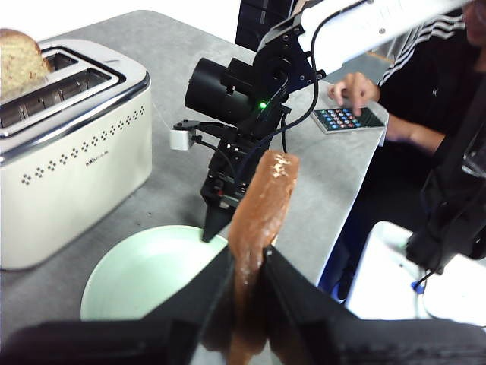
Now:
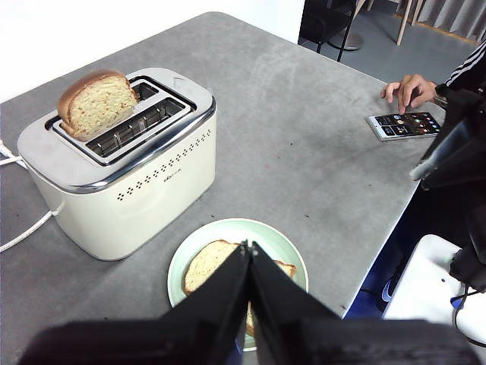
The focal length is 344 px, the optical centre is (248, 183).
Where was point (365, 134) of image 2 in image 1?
[310, 128]
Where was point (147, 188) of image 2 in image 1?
[64, 171]
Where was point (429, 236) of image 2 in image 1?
[381, 224]
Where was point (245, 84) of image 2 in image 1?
[183, 78]
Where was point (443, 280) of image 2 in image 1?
[400, 265]
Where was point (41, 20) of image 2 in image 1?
out of view
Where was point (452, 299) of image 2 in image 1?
[414, 284]
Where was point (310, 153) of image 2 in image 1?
hidden
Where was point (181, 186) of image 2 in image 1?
[109, 175]
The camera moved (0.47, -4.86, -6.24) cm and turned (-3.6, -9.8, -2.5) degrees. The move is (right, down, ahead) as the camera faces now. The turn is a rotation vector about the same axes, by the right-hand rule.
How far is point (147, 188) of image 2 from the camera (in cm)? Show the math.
In image 1: (64, 171)
Lens distortion: small
Without the rotation = (64, 171) rotated by (3.6, 9.8, 2.5) degrees = (134, 145)
Parallax in y = 145 - 188 = -43 px
Pixels from centre = 145 - 183 = -38 px
Depth = (focal length * move down - pixels from centre * move ahead) / parallax = (344 * (-4.86) - (-38) * (-6.24)) / (-43) = (-1671.84 - 237.12) / (-43) = -1908.96 / (-43) = 44.4 cm
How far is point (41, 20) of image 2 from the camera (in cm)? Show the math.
In image 1: out of view, so can't triangulate
Depth ≈ 71.8 cm
